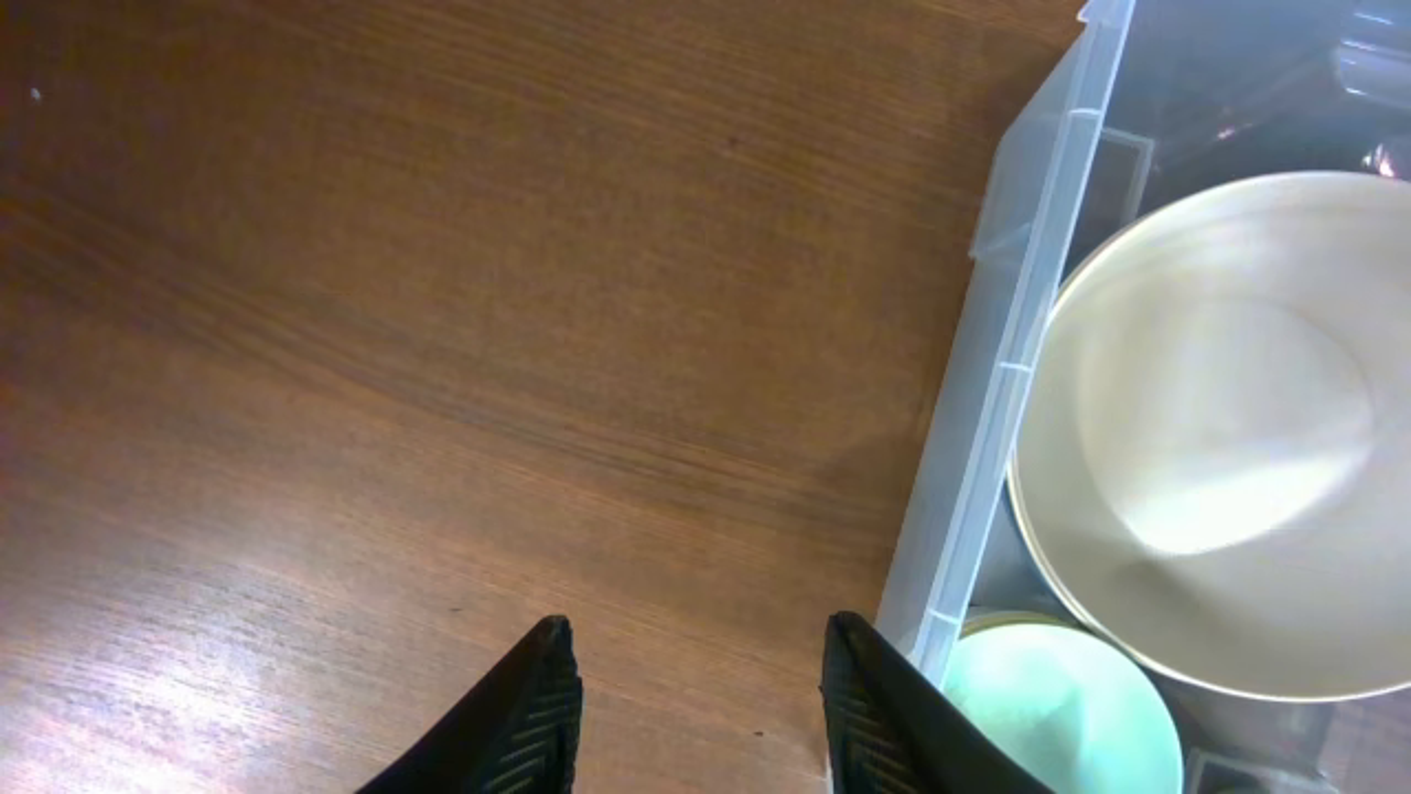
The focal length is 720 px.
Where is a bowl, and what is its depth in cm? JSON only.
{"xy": [1213, 459], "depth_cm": 32.6}
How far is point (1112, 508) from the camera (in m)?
0.332
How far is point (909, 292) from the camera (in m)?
0.354
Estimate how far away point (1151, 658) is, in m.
0.283
